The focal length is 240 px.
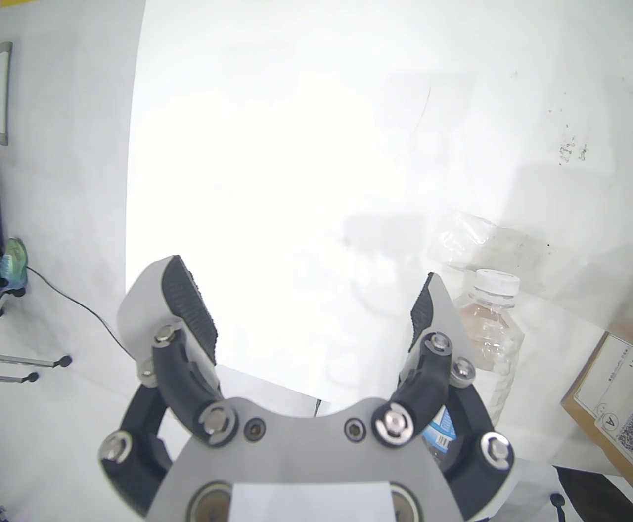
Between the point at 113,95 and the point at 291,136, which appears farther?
the point at 113,95

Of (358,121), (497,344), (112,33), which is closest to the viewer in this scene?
(497,344)

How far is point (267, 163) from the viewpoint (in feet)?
0.726

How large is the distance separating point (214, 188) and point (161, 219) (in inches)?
2.98

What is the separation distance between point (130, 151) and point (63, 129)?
49.82 inches

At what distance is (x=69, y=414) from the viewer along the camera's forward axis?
1397 millimetres

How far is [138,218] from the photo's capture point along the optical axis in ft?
0.864

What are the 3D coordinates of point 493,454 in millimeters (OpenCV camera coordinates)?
(52, 53, 60)

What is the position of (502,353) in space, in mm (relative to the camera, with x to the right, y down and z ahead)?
(142, 66, 163)

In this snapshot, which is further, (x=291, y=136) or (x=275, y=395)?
(x=275, y=395)

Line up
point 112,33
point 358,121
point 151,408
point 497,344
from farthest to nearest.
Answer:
point 112,33 → point 358,121 → point 497,344 → point 151,408

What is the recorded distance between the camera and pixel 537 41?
0.156 m

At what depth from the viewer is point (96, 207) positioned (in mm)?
1004

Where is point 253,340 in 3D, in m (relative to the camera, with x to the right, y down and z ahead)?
(-0.063, 0.090, 0.273)

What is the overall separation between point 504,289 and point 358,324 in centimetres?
12.7

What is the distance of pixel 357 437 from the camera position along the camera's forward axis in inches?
2.26

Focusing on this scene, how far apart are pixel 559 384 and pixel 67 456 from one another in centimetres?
276.3

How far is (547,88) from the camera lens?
164mm

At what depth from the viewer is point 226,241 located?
0.249m

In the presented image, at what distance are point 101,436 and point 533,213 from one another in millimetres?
2228

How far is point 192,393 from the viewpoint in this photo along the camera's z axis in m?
0.068

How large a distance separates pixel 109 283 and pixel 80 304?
0.864 feet

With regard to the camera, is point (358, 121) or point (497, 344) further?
point (358, 121)
